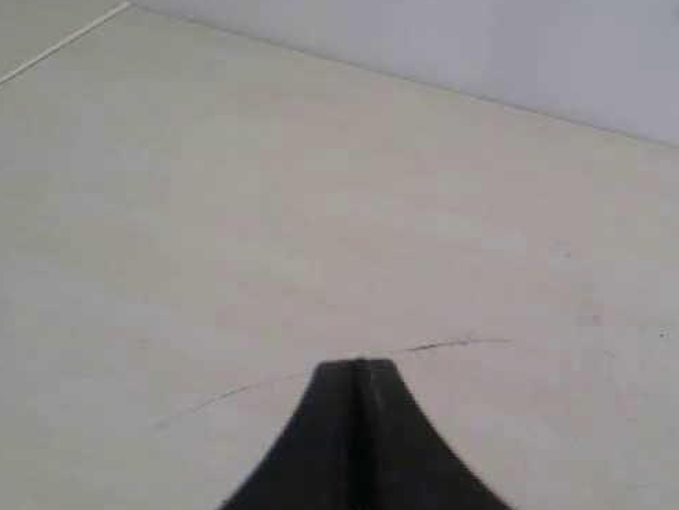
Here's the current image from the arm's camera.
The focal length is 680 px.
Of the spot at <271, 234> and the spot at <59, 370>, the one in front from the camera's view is the spot at <59, 370>.
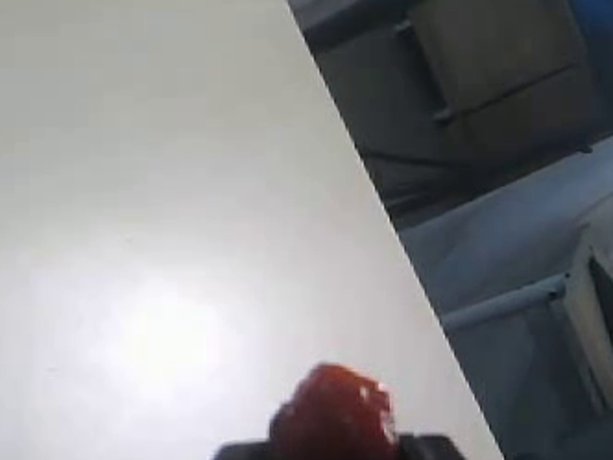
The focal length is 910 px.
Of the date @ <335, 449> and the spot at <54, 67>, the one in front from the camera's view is the date @ <335, 449>.
